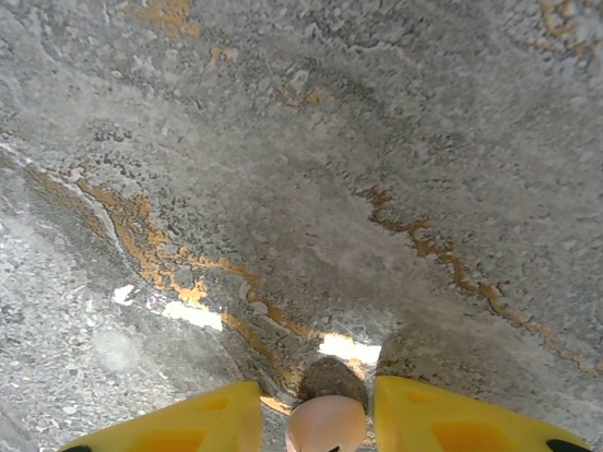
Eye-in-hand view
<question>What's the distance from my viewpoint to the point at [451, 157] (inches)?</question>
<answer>2.8 inches</answer>
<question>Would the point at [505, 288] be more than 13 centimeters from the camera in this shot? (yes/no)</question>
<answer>no</answer>
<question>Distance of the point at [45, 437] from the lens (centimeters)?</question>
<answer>11.7 centimeters</answer>
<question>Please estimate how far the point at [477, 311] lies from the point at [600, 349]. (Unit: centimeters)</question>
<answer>2.5 centimeters</answer>
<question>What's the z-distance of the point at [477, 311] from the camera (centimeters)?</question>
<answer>8.1 centimeters</answer>
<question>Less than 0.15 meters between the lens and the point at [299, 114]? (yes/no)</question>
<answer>yes</answer>
